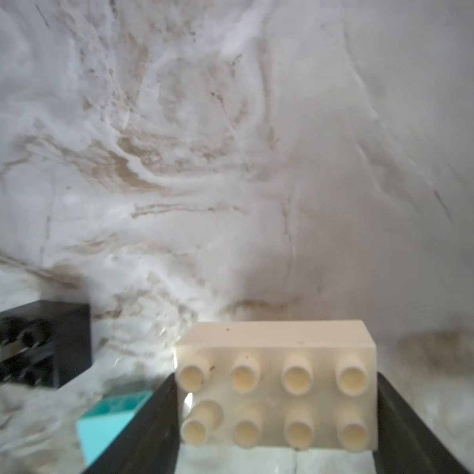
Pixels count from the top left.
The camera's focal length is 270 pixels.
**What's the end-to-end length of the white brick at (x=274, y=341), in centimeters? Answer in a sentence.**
Tip to tip, the white brick at (x=274, y=341) measures about 6.0 cm.

